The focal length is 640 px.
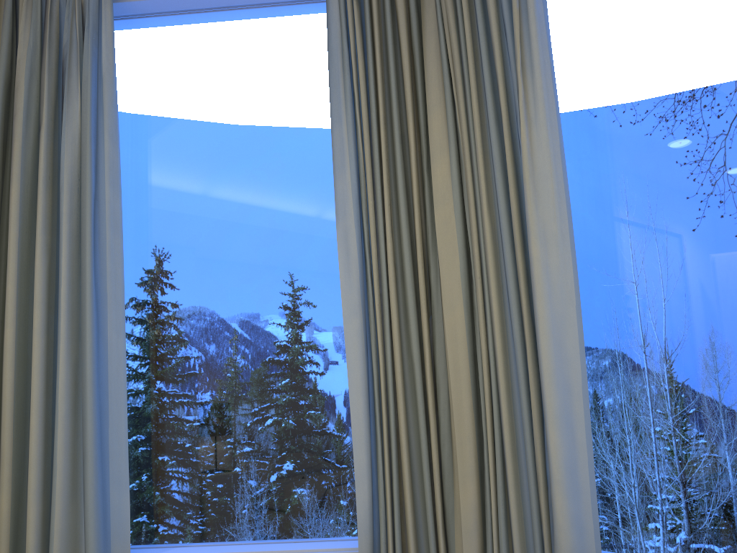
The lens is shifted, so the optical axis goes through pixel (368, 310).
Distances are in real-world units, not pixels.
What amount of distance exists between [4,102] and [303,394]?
1.07 m

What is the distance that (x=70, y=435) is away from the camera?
1.51 m

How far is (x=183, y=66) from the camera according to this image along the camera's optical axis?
1.77 meters

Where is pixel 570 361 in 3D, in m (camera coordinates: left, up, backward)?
(-0.40, -0.10, -1.27)

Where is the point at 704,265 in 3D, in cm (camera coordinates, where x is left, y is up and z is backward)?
(-62, 8, -118)

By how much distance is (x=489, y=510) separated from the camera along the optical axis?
1.36 metres

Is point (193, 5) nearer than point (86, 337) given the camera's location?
No

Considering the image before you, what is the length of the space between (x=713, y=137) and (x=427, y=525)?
999mm

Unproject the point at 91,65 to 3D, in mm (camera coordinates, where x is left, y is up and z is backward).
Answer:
(705, 624, -1625)

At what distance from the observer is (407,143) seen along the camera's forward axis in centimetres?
161

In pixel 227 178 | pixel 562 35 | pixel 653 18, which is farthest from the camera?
pixel 227 178

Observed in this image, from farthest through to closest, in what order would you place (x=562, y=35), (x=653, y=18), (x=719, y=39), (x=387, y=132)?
(x=387, y=132) → (x=562, y=35) → (x=653, y=18) → (x=719, y=39)

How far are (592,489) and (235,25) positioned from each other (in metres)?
1.50

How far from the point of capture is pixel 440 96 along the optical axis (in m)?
1.54

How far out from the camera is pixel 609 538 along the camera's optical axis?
1.30 metres

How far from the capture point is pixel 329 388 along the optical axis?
1630mm

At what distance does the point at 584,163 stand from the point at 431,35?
0.51 metres

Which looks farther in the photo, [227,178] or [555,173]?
[227,178]

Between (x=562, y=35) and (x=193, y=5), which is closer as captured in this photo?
(x=562, y=35)

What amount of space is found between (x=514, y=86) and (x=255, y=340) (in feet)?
2.87

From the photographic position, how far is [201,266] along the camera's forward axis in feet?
5.55

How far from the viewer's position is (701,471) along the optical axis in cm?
117

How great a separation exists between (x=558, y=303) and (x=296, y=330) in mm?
683
